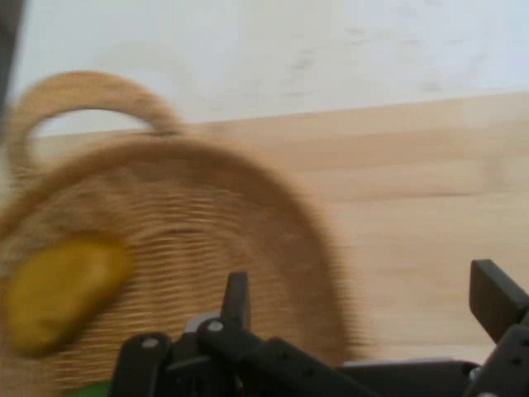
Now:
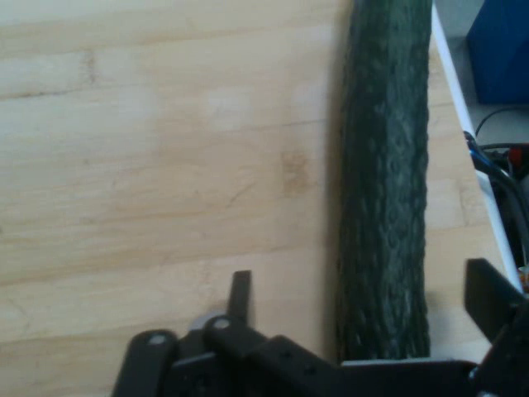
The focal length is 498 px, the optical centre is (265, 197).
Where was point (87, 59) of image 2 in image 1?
[485, 166]
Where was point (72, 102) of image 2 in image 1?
[477, 203]
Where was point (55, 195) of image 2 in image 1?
hidden
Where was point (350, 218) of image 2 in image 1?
out of view
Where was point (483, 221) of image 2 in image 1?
out of view
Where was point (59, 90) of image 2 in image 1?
[466, 192]
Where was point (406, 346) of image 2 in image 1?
out of view
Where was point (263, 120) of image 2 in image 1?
out of view
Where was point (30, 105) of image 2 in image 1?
[444, 203]
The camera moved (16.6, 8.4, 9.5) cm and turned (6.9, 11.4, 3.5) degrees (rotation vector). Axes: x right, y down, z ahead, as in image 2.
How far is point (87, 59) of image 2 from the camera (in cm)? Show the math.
Match in image 1: (485, 166)
Lens distortion: small
Corrected for the turn = (485, 166) rotated by (-6.9, -11.4, -3.5) degrees = (374, 217)
Shift in x = 374 - 87 = 287 px
Pixels from centre = 374 - 265 = 109 px
Depth = (focal length * move right - pixels from centre * move ahead) / shift = (498 * 16.6 - 109 * 9.5) / 287 = (8266.8 - 1035.5) / 287 = 7231.3 / 287 = 25.2 cm
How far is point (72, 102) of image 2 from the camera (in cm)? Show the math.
Match in image 1: (477, 203)
Lens distortion: small
Corrected for the turn = (477, 203) rotated by (-6.9, -11.4, -3.5) degrees = (371, 252)
Shift in x = 371 - 72 = 299 px
Pixels from centre = 371 - 265 = 106 px
Depth = (focal length * move right - pixels from centre * move ahead) / shift = (498 * 16.6 - 106 * 9.5) / 299 = (8266.8 - 1007) / 299 = 7259.8 / 299 = 24.3 cm
